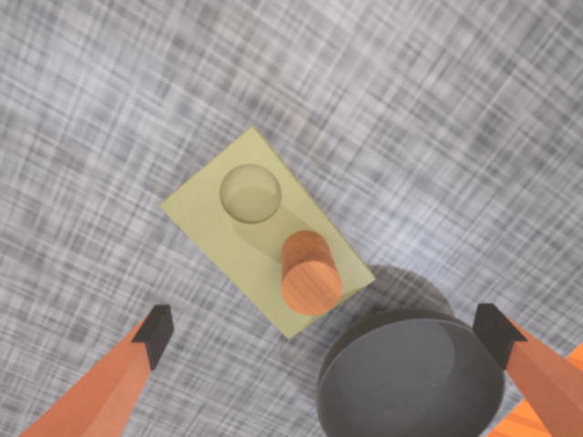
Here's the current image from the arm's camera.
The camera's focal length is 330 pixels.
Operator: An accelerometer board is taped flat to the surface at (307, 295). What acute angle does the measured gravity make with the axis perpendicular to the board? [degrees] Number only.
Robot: 0
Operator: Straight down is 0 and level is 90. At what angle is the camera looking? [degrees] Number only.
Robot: 18
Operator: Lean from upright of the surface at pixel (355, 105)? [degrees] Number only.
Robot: 90
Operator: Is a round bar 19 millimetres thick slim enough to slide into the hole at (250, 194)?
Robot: Yep
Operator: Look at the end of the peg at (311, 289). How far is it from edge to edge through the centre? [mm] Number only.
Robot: 28
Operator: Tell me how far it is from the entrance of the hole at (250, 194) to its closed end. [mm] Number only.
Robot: 5
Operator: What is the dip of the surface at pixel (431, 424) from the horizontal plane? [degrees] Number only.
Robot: 58
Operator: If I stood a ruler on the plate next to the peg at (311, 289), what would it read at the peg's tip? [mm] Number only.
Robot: 41
